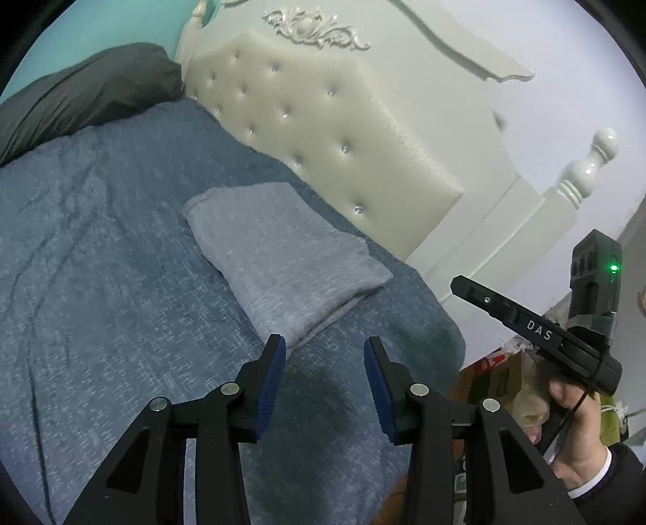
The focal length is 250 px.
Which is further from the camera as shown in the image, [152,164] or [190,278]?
[152,164]

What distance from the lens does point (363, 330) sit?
39.4 centimetres

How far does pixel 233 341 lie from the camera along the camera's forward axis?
1.028 feet

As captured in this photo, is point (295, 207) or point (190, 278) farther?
point (295, 207)

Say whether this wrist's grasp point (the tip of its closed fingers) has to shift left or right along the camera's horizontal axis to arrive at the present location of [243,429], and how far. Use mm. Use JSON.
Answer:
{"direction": "left", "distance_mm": 26}

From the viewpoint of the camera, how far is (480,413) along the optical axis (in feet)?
0.225

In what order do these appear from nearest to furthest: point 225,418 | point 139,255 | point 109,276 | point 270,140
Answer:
point 225,418 → point 109,276 → point 139,255 → point 270,140

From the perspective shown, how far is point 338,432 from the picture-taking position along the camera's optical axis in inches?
11.27

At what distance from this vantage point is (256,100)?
1.706ft

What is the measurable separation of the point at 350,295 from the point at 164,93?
84.8 centimetres

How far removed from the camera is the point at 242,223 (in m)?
0.388

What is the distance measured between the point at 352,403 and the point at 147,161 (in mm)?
633

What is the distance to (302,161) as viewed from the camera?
54.5 cm

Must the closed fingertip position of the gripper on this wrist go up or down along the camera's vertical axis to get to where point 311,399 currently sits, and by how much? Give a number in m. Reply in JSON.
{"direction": "down", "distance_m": 0.116}

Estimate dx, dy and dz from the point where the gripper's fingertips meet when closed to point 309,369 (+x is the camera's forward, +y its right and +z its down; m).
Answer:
(0.197, -0.023, 0.083)

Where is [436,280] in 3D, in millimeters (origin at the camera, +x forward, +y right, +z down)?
(522, 237, -1)

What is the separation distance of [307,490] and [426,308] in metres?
0.390

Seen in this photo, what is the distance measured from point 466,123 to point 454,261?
0.277 m

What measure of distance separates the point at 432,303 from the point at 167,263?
493 mm

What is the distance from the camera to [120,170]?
0.381 m

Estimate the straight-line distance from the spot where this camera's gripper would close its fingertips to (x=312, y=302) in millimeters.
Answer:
194

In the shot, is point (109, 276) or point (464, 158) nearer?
point (109, 276)

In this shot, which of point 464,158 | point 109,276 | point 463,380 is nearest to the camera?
point 109,276

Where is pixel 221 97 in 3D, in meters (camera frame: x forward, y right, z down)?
(0.566, -0.312, -0.542)

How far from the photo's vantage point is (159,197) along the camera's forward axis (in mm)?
394

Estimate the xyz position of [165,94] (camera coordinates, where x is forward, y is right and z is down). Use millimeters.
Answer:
(531, -520, -599)

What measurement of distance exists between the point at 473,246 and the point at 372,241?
0.216m
